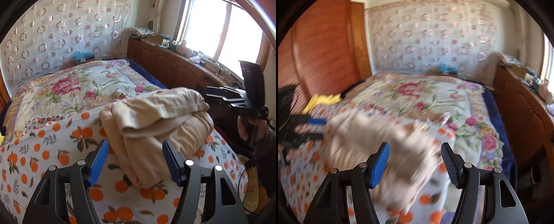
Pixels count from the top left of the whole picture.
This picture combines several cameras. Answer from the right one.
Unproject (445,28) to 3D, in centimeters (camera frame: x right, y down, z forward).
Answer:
(47.7, -138.6, 117.7)

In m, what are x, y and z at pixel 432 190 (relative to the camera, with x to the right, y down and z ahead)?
(0.034, 0.143, 0.172)

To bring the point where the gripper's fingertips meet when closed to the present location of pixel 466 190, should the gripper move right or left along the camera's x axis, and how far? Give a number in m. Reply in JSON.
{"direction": "right", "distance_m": 0.030}

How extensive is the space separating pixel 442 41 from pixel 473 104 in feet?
4.034

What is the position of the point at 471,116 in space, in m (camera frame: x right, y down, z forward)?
(0.411, -0.009, 0.700)

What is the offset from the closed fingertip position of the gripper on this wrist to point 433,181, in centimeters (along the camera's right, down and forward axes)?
(3.6, 9.3, 5.7)

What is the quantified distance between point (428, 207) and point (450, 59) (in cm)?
185.8

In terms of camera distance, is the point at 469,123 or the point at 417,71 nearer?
the point at 469,123

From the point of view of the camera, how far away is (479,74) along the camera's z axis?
146.8 centimetres

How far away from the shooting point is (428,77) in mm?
1214

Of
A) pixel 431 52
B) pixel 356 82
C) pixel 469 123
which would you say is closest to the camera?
pixel 469 123

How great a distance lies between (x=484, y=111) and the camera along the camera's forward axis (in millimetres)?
740

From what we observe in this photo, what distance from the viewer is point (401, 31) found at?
4.474 ft

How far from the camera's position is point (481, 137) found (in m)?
0.549

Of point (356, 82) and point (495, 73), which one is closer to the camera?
point (356, 82)

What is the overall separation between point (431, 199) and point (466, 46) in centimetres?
186.8

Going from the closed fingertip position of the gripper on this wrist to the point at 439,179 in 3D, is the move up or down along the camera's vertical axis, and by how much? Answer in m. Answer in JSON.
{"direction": "down", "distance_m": 0.090}

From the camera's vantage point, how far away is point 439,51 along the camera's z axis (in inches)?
57.89

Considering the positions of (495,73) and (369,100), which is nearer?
(369,100)

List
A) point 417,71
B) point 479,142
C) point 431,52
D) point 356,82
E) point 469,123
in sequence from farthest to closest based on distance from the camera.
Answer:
1. point 417,71
2. point 431,52
3. point 356,82
4. point 469,123
5. point 479,142

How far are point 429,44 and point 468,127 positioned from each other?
4.940 feet

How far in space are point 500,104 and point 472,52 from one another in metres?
0.914

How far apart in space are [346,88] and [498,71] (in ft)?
7.093

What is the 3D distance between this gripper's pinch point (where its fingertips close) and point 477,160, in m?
0.472

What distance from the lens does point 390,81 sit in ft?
3.711

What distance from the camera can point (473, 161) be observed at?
43.5 centimetres

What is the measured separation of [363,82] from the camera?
43.08 inches
